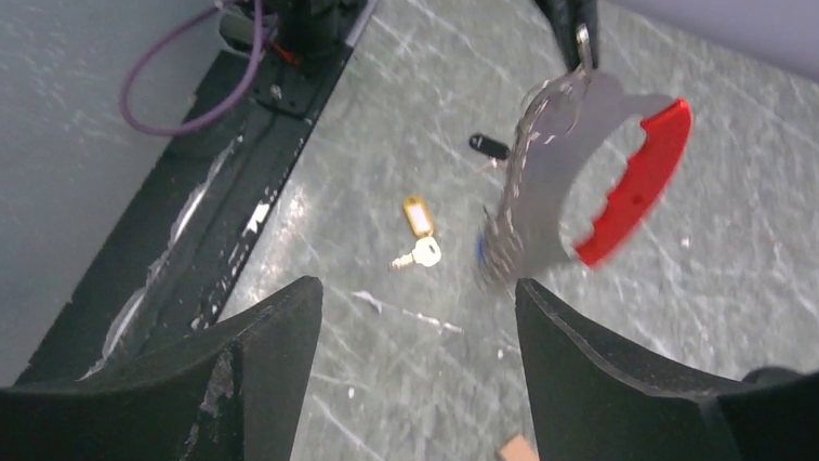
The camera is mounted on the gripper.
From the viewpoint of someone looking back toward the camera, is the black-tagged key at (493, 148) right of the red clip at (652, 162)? yes
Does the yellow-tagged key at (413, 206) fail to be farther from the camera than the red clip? no
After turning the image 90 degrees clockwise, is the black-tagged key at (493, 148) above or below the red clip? above
